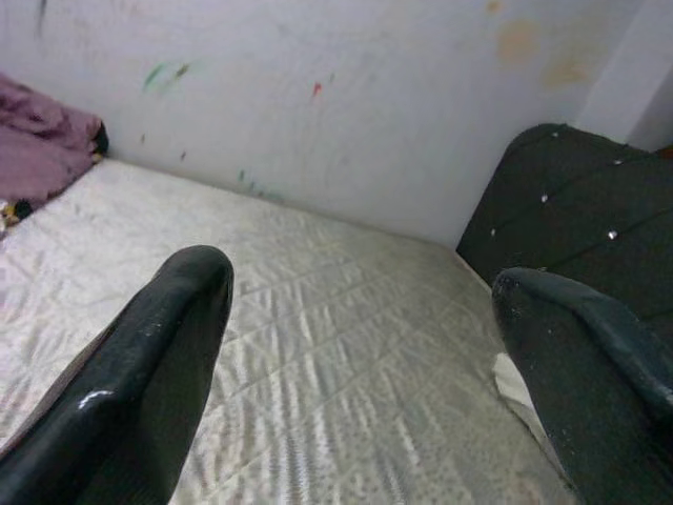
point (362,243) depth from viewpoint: 1393mm.
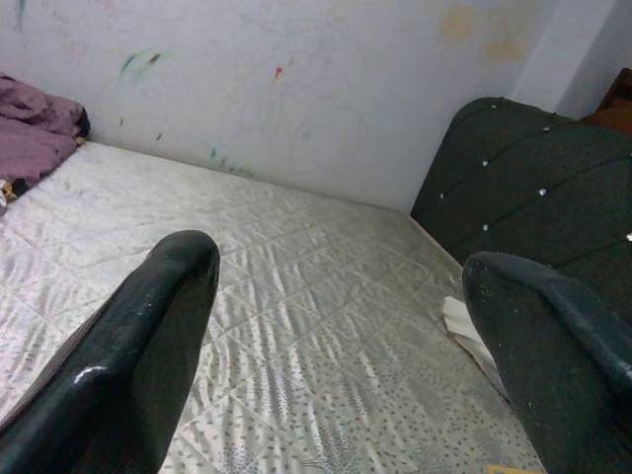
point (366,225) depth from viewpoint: 1465mm.
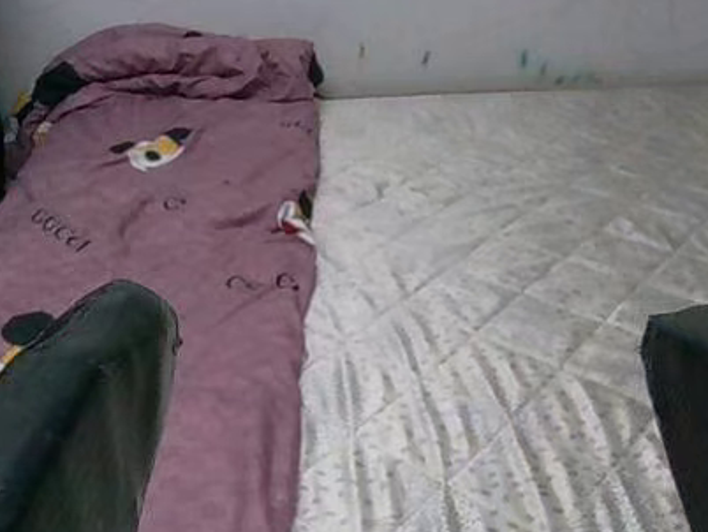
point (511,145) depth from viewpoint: 1181mm.
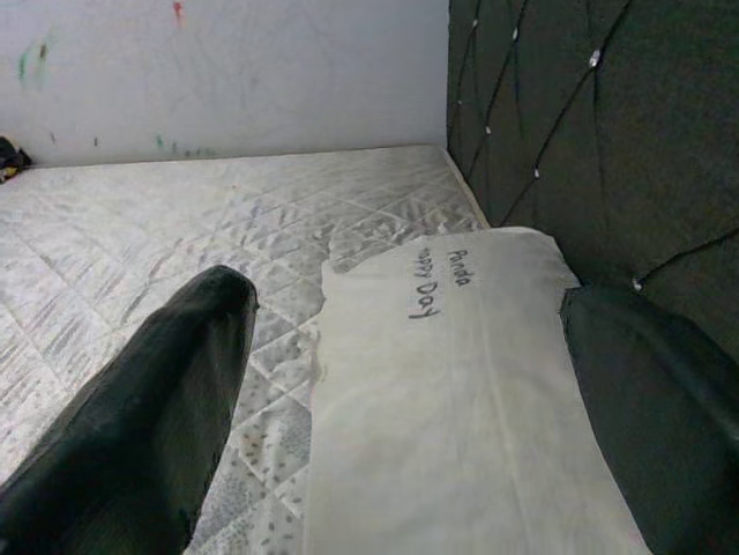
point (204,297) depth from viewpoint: 83mm.
